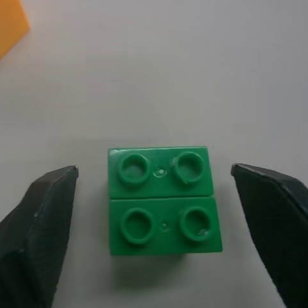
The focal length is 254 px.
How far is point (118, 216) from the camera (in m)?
0.085
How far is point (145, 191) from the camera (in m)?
0.087
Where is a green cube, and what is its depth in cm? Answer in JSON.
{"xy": [164, 201], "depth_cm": 8.6}
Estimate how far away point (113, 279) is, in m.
0.094
